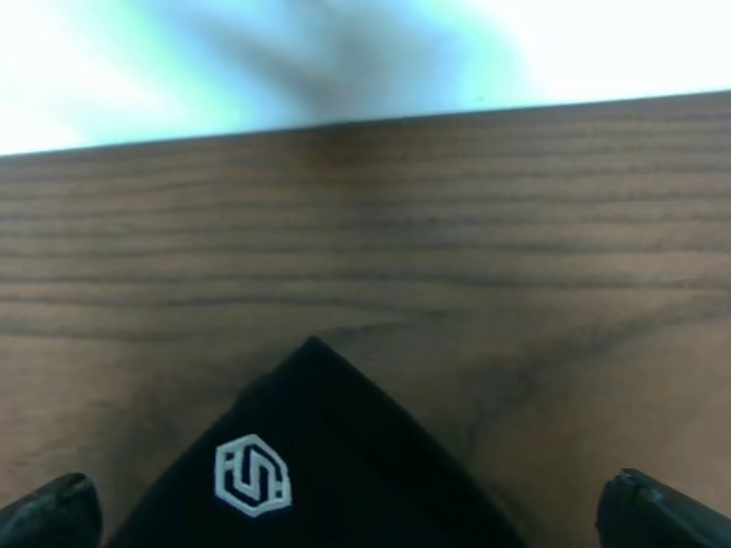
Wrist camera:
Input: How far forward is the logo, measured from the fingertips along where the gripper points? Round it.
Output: 2 cm.
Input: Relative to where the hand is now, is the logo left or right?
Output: Left.
